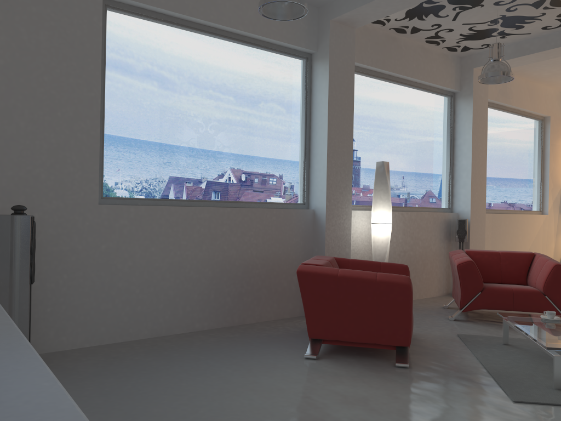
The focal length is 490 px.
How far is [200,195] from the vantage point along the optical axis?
4.84 m

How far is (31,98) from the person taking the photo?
3.81 meters

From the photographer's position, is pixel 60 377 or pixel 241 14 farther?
pixel 241 14

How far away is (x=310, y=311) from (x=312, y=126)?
242cm

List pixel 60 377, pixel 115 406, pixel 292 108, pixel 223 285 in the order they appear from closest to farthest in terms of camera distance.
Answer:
pixel 115 406, pixel 60 377, pixel 223 285, pixel 292 108

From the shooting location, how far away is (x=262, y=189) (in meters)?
5.28

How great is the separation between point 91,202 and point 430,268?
4702 millimetres

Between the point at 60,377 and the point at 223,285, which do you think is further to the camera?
the point at 223,285

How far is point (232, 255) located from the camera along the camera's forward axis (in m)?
4.92

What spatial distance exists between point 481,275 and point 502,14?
3063 mm

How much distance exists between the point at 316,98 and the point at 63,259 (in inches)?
125

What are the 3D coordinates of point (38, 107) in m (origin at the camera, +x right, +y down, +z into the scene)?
(-1.91, -0.82, 3.84)

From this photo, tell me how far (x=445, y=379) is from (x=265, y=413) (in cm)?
143

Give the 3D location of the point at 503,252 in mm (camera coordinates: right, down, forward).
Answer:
(2725, 512, 5931)

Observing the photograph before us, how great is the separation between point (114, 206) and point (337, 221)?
2451 mm

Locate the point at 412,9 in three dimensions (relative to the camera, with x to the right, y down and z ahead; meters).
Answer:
(1.50, -2.29, 5.52)

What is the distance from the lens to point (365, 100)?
6200 millimetres

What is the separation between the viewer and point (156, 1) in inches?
174

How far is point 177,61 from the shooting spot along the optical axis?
468 centimetres

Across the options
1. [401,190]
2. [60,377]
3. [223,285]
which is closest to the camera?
[60,377]

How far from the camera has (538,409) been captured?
298 centimetres

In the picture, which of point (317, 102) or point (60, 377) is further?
point (317, 102)

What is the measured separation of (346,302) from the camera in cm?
391
